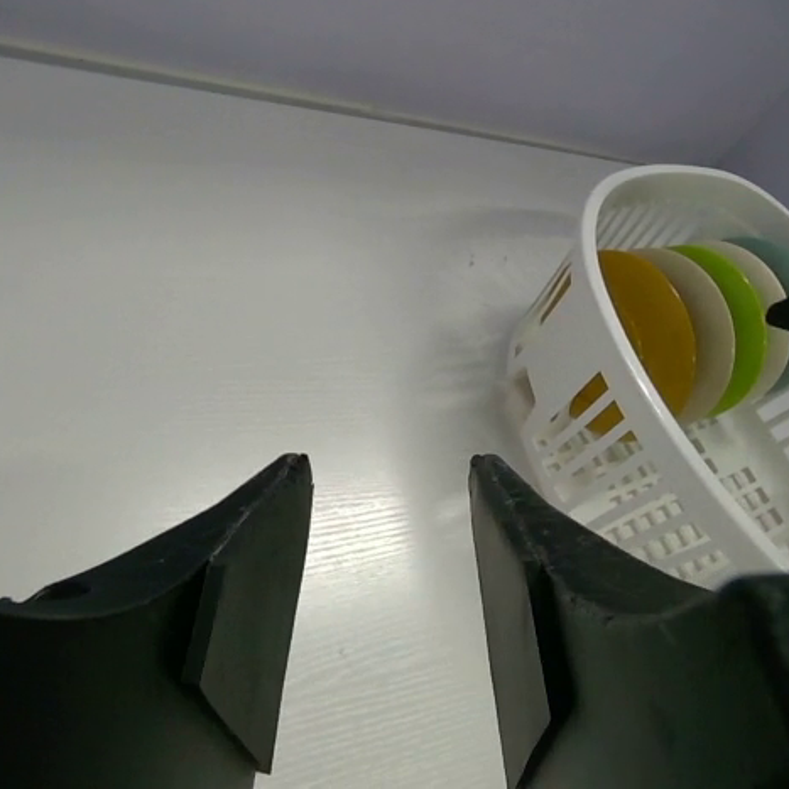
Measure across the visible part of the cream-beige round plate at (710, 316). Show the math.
Actual size ≈ 12.4 cm
Edge pixels: (675, 251), (714, 407)
Size in the image = √((714 - 675)² + (407 - 251)²) = 161 px
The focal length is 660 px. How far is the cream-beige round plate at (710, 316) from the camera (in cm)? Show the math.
Depth = focal length × actual size / size in the image = 660 × 12.4 / 161 = 50.8 cm
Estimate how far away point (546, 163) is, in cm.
79.9
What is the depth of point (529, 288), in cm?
65.3
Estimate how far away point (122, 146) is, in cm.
52.9
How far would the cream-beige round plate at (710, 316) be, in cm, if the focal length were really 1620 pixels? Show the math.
Depth = focal length × actual size / size in the image = 1620 × 12.4 / 161 = 124.8 cm
